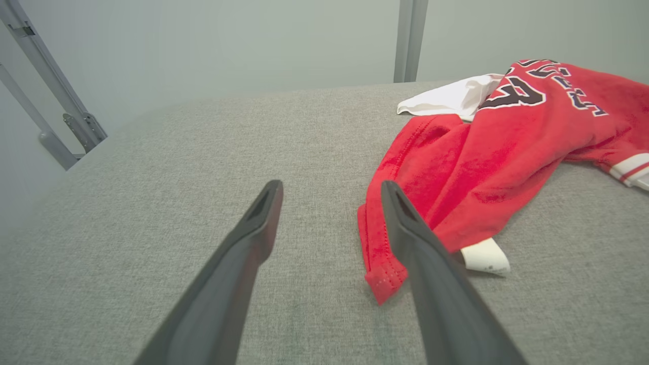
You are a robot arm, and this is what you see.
[request] Is point column 72, row 262 more than 10 cm from where the picture was taken?
1: No
2: Yes
[reply] 2
[request] How far is it from point column 153, row 281 over to point column 63, row 295?
1: 7.0 cm
2: 3.9 cm
3: 2.2 cm
[reply] 1
[request] Please verify whether the lens is less than 40 cm from point column 153, row 281.
1: No
2: Yes
[reply] 2
[request] Please report the distance between the lens and point column 378, row 65.
1: 142.3 cm
2: 68.5 cm
[reply] 2
[request] quick q: point column 73, row 196 farther from cam than point column 141, row 151?
1: No
2: Yes
[reply] 1
